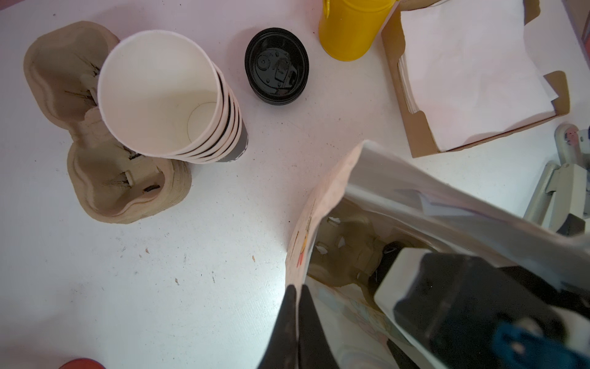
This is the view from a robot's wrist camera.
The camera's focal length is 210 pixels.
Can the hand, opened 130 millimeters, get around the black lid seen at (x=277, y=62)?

Yep.

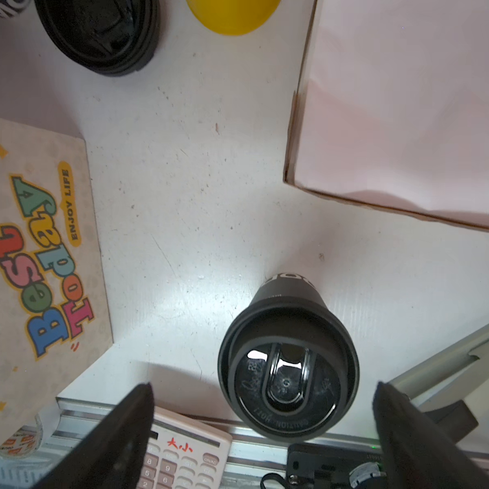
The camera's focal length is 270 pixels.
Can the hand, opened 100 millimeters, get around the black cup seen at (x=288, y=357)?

Yep.

